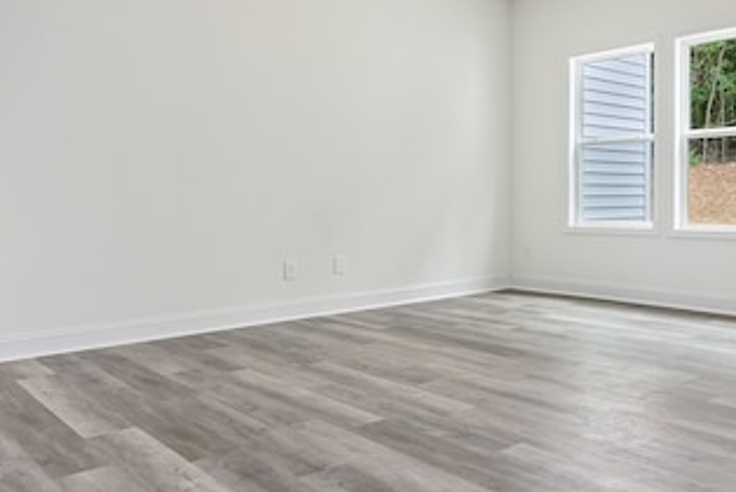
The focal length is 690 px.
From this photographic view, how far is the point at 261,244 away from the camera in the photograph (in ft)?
16.8

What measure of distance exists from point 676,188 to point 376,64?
2606 mm

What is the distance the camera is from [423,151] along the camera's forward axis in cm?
589

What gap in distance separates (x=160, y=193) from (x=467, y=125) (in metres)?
2.74

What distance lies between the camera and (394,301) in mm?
5758

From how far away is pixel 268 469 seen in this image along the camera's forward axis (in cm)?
241

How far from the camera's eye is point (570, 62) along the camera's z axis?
19.3 feet

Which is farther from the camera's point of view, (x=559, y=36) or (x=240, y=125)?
(x=559, y=36)

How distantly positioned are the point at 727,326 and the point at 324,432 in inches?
116

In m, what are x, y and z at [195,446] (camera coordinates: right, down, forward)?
(-0.58, 0.71, 2.68)

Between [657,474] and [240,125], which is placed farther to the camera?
[240,125]

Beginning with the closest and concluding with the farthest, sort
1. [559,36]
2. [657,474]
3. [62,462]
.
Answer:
1. [657,474]
2. [62,462]
3. [559,36]

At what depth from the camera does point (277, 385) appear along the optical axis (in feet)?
11.3

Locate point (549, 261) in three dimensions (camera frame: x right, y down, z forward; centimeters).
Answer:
(170, 14, 619)

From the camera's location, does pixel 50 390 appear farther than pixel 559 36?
No

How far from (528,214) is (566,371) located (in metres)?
3.18

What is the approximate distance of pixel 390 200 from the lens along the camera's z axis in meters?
5.71

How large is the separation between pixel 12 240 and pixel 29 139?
1.89ft

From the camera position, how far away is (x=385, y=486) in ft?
7.22

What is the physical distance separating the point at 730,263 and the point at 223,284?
3614 mm

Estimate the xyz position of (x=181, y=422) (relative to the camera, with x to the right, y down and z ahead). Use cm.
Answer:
(-70, 69, 296)

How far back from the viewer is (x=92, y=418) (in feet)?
10.2

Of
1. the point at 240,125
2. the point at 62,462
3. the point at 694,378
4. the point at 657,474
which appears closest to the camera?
the point at 657,474
